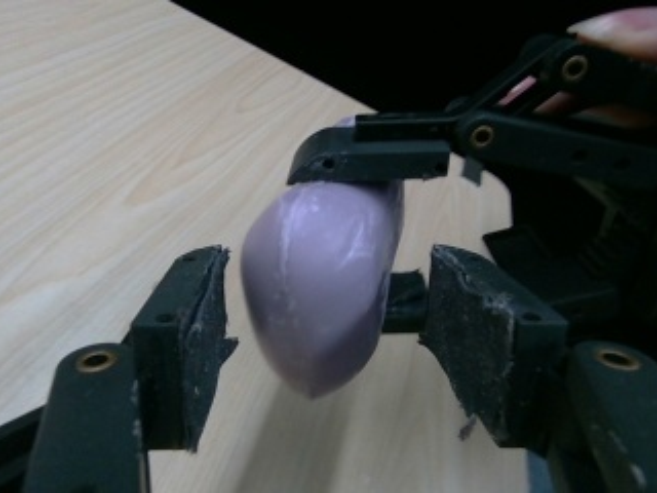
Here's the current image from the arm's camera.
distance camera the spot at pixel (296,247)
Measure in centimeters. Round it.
Roughly 10 cm.

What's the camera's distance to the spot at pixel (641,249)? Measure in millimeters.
128 mm or so.

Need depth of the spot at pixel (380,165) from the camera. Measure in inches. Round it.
Its depth is about 4 in.

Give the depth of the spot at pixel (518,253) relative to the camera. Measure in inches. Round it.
That's 5 in.

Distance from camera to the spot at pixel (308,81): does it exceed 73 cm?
nope

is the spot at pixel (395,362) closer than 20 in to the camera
yep

